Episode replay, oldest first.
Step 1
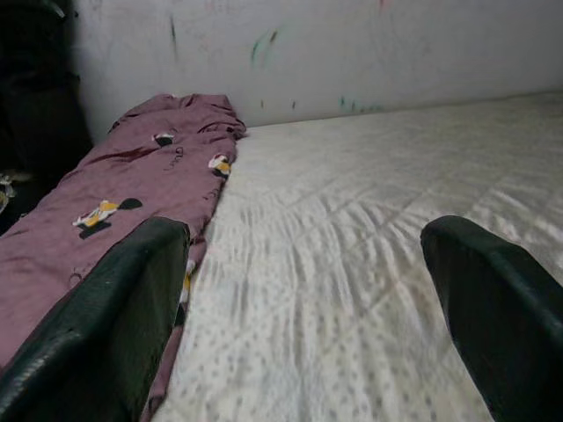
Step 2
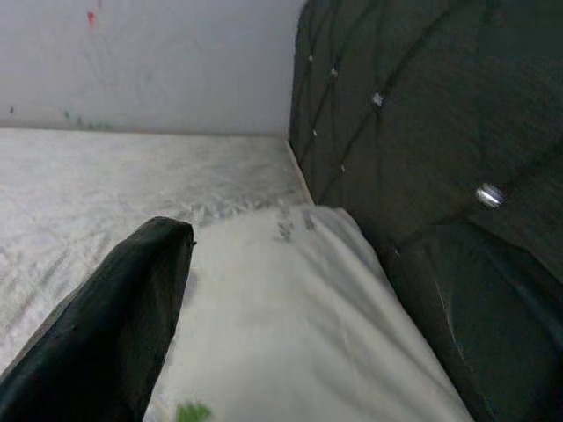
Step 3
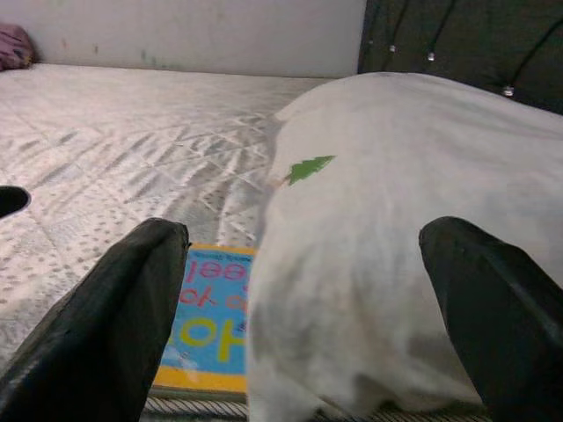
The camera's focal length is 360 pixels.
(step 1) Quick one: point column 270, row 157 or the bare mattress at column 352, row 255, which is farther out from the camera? point column 270, row 157
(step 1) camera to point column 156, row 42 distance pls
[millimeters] 1212
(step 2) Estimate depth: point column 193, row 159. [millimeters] 1148
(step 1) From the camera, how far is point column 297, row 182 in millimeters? 803
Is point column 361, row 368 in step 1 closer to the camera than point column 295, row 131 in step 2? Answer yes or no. yes
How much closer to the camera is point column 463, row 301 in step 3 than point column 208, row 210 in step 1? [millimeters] 615
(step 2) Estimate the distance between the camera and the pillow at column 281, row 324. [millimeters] 388
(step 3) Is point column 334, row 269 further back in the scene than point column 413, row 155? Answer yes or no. no
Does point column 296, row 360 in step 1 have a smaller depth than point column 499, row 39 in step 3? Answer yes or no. yes
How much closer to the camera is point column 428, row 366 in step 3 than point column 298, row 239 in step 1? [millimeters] 367
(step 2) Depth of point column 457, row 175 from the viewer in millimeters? 369
